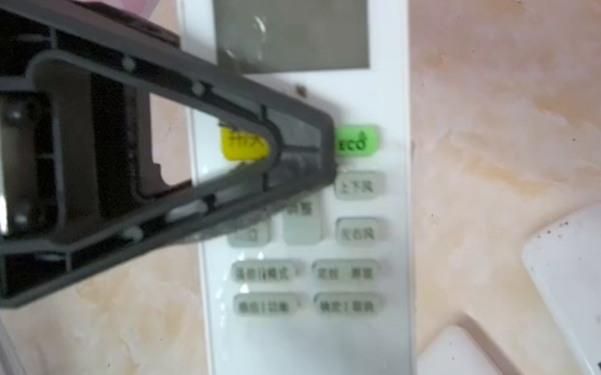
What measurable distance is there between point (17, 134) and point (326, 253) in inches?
2.94

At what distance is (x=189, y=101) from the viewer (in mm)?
109

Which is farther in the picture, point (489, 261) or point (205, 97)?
point (489, 261)

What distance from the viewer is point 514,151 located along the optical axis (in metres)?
0.298

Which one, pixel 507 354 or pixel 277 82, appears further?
pixel 507 354

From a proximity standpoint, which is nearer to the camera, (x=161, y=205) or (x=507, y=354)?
(x=161, y=205)

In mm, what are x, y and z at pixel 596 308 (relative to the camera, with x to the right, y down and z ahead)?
(146, 55, 240)

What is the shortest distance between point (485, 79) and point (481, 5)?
0.187 ft

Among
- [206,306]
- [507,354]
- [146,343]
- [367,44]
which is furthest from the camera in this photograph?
[146,343]

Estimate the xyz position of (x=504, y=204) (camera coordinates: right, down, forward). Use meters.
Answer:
(0.125, 0.009, 0.294)

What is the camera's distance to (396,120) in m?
0.110

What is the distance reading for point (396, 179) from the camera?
0.371 ft

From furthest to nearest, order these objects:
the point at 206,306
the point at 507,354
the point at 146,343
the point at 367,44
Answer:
the point at 146,343 > the point at 507,354 > the point at 206,306 > the point at 367,44

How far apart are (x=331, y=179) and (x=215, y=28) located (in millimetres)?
42

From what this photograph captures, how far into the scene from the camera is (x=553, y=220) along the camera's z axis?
277 mm

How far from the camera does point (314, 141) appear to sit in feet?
0.362

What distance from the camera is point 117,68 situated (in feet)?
0.352

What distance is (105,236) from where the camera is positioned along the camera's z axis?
115 millimetres

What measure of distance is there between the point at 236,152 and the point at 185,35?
0.028 meters

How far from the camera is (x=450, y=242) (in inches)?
12.07

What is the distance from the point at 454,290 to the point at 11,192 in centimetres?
24.9

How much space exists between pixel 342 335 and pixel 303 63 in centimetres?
6.3

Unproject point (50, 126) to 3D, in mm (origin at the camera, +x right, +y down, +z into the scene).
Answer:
(-58, -14, 117)
